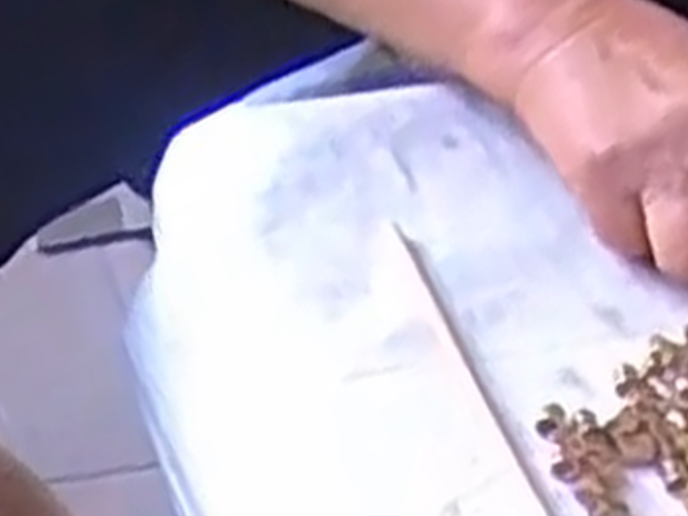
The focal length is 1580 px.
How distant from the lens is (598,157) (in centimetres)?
58.0

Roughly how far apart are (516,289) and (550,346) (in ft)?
0.099

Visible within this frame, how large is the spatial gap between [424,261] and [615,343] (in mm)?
73

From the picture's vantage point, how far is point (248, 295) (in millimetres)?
568

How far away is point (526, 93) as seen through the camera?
61.1 cm

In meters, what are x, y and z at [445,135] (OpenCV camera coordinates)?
(0.040, -0.049, 0.643)

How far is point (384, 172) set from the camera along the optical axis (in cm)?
61.6

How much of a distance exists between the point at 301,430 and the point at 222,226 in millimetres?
94

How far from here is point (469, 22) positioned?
623 mm

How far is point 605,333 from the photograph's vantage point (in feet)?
1.897

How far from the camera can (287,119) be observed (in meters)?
0.620

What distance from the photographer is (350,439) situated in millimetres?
511

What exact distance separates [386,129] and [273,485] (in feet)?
0.535

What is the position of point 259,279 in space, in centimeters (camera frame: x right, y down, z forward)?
(-3.0, 0.8, 56.9)

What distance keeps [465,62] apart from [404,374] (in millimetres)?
148

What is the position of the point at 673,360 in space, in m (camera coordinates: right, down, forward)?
(0.113, 0.036, 0.568)

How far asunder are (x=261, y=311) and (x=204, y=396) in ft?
0.122

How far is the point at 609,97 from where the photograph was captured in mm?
586
